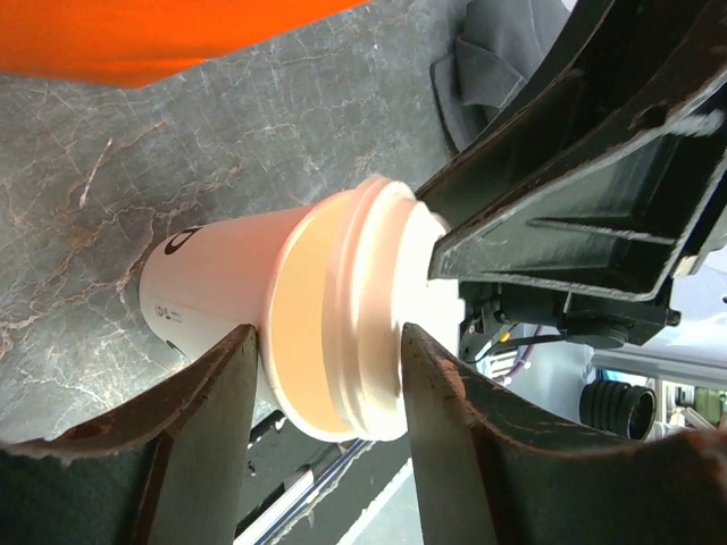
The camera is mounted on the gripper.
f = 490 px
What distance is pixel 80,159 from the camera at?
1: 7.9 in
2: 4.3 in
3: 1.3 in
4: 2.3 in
1: 7.9 in
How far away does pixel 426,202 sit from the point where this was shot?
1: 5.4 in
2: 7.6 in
2: 7.6 in
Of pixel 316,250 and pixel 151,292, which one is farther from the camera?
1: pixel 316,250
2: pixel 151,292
2: pixel 151,292
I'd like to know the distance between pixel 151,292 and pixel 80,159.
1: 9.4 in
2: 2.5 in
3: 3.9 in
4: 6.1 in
2: 2.5 in
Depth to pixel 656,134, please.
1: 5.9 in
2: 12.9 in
1: 5.9 in
